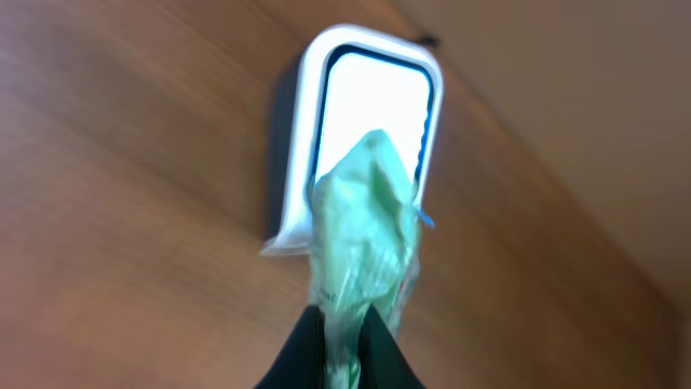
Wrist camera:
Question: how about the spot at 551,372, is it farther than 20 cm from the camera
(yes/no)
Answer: Yes.

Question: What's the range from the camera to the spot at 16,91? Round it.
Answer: Its depth is about 17 cm.

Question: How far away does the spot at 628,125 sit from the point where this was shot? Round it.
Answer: About 31 cm.

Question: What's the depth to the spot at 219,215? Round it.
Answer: The depth is 22 cm.

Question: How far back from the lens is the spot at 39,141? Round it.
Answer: About 17 cm.

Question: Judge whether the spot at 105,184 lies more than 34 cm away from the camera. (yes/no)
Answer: No.

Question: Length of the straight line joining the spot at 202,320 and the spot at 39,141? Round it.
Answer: It's about 13 cm.

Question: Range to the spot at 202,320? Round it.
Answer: I'd say 21 cm.

